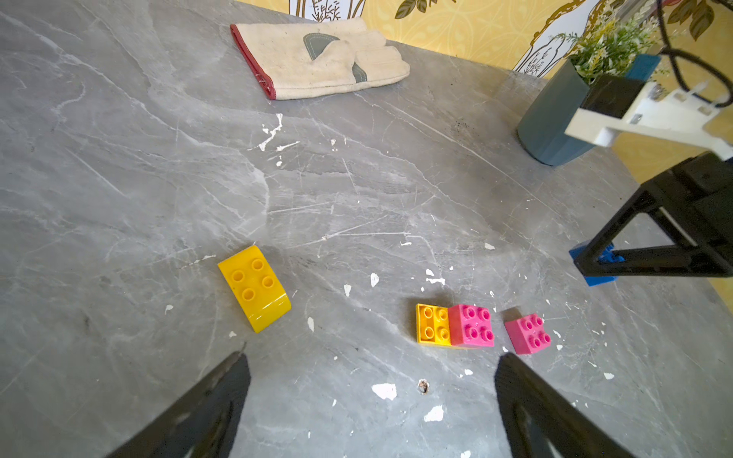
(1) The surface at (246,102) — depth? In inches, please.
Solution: Approximately 12.1 in.
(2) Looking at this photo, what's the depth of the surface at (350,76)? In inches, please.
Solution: Close to 14.6 in.
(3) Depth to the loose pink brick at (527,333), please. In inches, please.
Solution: Roughly 10.4 in.
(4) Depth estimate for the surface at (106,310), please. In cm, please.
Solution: Around 18.2 cm.
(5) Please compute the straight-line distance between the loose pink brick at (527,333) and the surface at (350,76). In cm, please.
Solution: Just about 37.4 cm.
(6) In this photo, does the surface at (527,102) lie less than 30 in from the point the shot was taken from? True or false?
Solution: true
